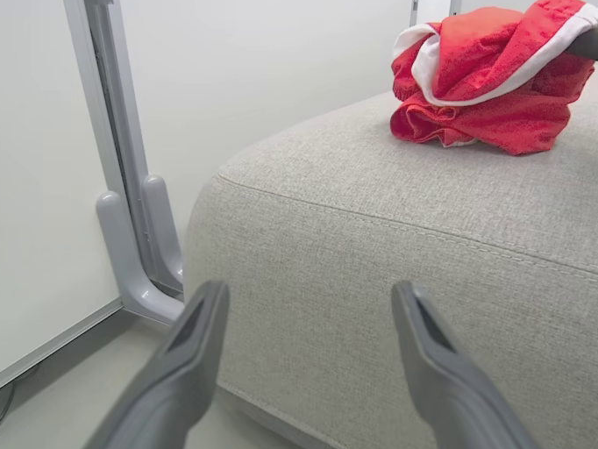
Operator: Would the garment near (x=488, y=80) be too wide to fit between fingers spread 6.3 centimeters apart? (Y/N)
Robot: Y
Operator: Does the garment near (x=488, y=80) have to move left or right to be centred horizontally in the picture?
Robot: left
